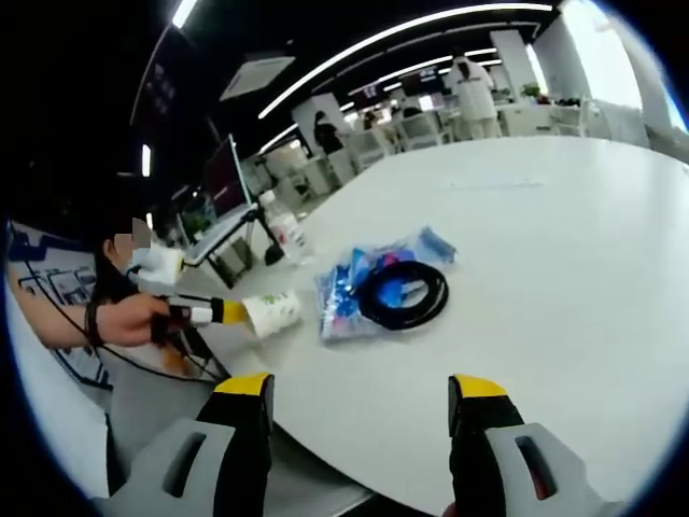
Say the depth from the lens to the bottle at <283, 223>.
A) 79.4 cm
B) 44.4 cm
B
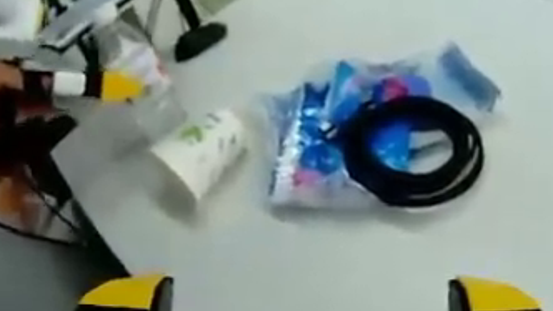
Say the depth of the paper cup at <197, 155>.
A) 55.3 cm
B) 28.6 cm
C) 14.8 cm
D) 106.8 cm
B
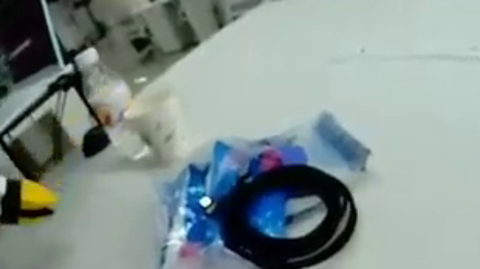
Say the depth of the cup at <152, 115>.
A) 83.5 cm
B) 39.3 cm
B
